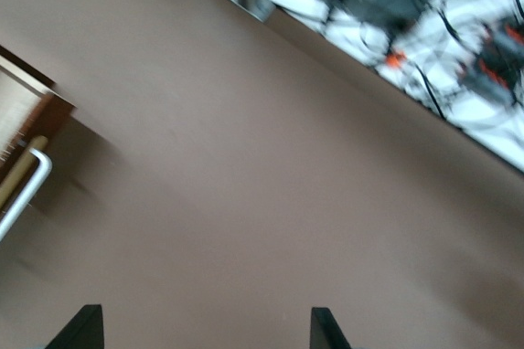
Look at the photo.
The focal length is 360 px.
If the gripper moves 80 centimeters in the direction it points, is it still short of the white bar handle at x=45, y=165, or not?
no
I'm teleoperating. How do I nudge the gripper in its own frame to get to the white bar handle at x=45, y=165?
left by 245 millimeters, up by 52 millimeters, forward by 331 millimeters
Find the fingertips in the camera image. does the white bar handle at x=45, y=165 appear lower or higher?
higher
